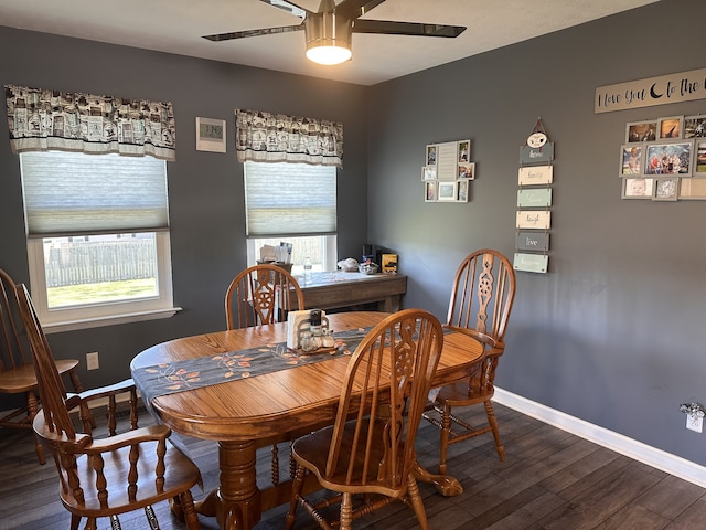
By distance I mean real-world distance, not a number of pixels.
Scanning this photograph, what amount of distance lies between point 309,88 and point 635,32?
93.2 inches

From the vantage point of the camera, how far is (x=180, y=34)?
2969 mm

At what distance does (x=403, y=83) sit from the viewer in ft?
13.2

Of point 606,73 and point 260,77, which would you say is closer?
point 606,73

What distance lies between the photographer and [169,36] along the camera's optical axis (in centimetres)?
301

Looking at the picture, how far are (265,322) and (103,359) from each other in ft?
4.29

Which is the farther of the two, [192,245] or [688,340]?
[192,245]

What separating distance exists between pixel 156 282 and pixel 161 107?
3.97ft

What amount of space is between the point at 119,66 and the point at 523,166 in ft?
8.85

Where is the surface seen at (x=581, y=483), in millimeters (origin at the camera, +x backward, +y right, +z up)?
(-2461, 1153, -1097)

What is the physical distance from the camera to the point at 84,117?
3.06 metres

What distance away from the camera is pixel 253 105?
3.75 meters

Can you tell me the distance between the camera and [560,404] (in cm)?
308

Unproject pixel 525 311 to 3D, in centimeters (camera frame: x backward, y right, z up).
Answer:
(-326, 115, -31)

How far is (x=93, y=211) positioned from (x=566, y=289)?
3043mm

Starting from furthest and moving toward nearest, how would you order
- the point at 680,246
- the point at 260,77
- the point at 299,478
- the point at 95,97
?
the point at 260,77 > the point at 95,97 > the point at 680,246 > the point at 299,478

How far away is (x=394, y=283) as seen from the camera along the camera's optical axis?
4.11 metres

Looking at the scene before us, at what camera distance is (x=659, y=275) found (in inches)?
101

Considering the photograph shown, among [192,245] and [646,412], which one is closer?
[646,412]

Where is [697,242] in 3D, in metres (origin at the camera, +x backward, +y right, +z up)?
(-2.41, 1.70, 0.11)

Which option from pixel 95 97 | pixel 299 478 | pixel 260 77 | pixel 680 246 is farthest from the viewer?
pixel 260 77

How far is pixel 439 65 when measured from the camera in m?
3.69

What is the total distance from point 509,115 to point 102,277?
2.94m
